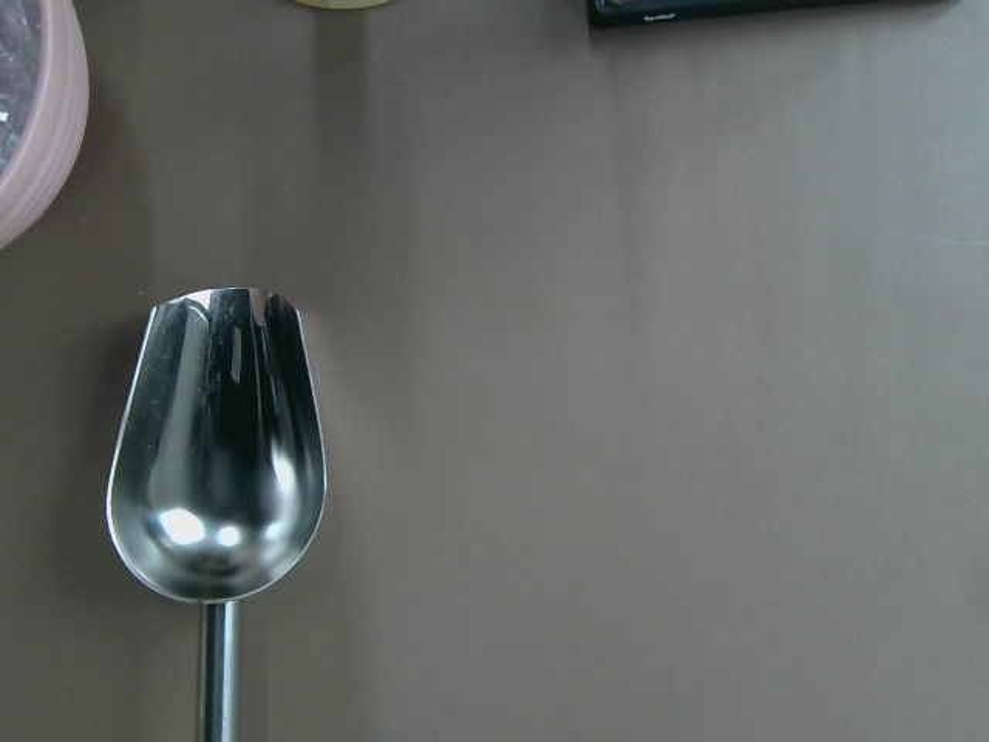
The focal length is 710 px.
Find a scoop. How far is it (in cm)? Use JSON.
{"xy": [218, 478], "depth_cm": 33.8}
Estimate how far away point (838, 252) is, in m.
0.376
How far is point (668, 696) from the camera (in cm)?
37.5
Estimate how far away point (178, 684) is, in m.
0.361
